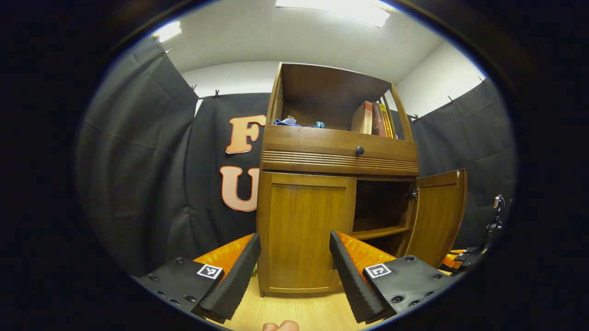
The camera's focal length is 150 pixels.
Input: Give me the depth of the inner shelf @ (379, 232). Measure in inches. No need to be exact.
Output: 16 in
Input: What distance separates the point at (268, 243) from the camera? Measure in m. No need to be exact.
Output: 0.34 m
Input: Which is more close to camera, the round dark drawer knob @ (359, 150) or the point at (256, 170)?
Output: the round dark drawer knob @ (359, 150)
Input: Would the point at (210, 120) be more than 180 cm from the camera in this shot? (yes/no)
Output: no
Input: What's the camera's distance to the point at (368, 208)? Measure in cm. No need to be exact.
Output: 70 cm
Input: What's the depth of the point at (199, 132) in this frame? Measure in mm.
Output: 869 mm
